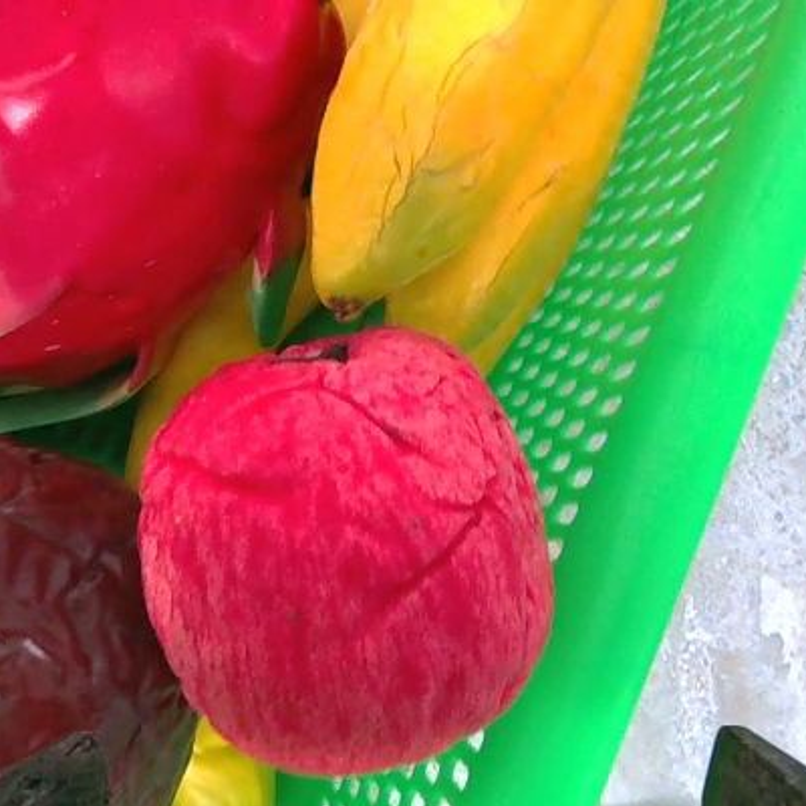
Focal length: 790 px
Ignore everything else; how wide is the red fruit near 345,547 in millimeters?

58 mm

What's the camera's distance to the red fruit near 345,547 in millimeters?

100 mm

